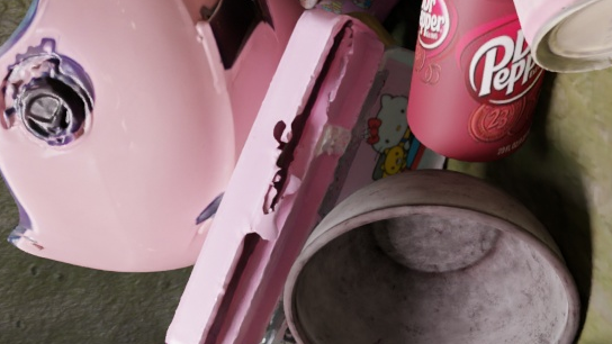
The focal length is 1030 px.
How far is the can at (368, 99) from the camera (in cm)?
70.1
